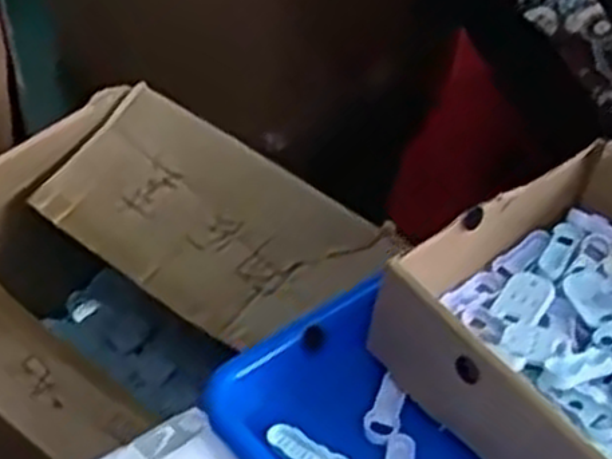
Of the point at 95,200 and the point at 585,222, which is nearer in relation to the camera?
the point at 585,222

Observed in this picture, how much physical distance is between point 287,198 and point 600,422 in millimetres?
512

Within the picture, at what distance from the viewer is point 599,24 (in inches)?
40.70

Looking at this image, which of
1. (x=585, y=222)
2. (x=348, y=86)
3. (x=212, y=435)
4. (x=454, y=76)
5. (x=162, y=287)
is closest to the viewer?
(x=212, y=435)

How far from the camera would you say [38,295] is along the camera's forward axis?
1.211m

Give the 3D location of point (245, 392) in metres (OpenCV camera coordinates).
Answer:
(-0.033, 0.089, 0.557)

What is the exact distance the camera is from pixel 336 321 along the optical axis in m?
0.588

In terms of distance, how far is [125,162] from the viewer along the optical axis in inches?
41.31

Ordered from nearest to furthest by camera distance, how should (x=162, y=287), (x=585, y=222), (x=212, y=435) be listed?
(x=212, y=435) → (x=585, y=222) → (x=162, y=287)

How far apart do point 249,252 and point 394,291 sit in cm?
45.9

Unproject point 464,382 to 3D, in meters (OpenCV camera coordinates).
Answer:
(0.083, 0.080, 0.530)

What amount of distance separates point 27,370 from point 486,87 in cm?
70.0

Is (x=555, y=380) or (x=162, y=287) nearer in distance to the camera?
(x=555, y=380)

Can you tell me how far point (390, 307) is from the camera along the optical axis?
56.0cm

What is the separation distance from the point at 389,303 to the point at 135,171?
54.4cm

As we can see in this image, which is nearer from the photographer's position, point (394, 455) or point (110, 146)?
point (394, 455)

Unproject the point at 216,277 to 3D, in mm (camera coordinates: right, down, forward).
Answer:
(-86, 47, 989)

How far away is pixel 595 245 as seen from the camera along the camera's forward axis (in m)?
0.647

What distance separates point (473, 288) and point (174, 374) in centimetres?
53.1

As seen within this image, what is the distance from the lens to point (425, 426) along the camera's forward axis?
1.840 ft

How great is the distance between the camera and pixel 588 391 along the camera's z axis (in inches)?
22.14

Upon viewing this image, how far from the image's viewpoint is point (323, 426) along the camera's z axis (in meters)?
0.558

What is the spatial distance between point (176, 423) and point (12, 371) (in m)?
0.371
